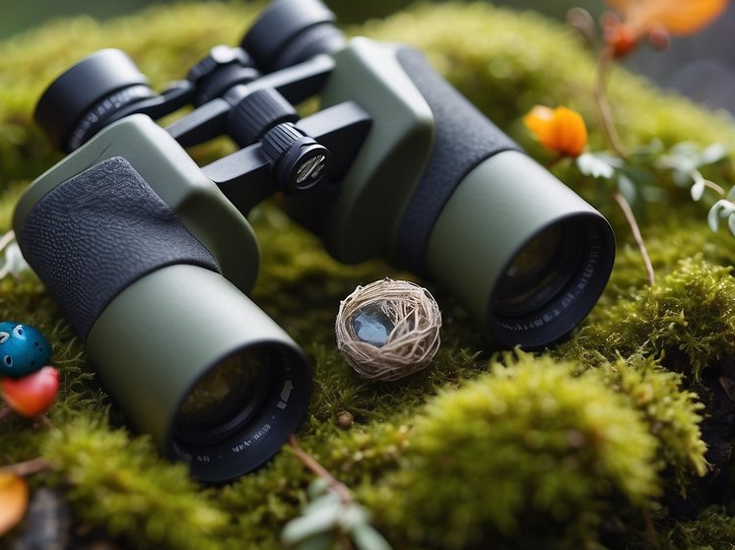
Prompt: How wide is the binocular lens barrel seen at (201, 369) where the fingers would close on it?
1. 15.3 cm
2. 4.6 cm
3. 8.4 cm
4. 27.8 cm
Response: 2.

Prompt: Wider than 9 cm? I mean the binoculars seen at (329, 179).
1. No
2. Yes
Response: 2.

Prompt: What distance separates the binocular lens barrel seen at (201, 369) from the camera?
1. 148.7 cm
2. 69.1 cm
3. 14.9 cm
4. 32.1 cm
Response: 4.

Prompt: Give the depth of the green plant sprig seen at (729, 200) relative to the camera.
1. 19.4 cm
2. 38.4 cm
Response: 2.

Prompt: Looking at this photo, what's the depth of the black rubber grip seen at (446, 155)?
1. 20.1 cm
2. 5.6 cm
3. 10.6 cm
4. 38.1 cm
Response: 4.

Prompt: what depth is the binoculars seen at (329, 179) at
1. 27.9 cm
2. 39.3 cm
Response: 2.

